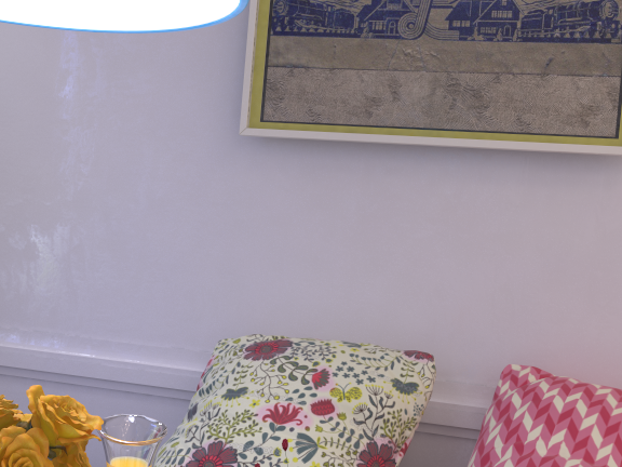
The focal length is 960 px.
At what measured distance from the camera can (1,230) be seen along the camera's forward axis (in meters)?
2.72

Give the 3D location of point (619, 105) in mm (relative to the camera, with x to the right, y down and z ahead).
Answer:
(703, -291, 2200)

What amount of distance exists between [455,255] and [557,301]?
0.88ft

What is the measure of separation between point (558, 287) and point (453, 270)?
0.84 ft

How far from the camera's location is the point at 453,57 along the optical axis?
2.31m

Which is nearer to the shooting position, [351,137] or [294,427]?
[294,427]

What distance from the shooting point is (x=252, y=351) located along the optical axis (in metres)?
2.26

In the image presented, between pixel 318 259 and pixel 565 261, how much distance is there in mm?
613

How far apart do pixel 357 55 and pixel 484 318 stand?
714 mm

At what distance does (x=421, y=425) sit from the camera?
2.35m

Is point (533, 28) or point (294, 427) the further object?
point (533, 28)

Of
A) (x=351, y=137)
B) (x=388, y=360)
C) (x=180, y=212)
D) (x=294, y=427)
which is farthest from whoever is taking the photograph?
(x=180, y=212)

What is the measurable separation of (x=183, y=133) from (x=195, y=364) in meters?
0.62

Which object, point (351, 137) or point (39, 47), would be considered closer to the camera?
point (351, 137)

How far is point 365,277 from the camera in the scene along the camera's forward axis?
7.93 ft

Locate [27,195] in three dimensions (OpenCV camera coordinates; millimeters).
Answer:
(-797, -107, 2703)

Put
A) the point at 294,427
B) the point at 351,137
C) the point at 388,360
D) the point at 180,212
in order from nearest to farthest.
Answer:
the point at 294,427, the point at 388,360, the point at 351,137, the point at 180,212

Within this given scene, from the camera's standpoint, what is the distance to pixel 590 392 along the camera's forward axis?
6.67ft

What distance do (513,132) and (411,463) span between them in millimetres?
845

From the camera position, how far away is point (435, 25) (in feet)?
7.64

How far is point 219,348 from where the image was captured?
2.36 m

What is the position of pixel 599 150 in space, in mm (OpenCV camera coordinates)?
(661, -188, 2204)

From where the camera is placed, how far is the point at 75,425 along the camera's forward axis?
90cm
